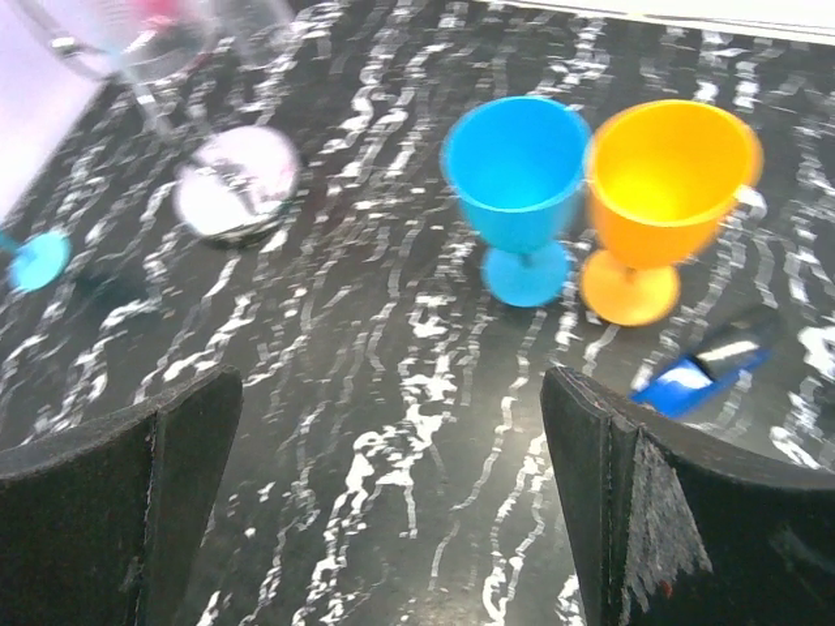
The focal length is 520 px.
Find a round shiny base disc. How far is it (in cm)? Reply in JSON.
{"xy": [628, 296], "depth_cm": 42.0}
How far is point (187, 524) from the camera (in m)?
0.111
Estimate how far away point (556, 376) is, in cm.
13.8
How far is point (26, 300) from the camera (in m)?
0.584
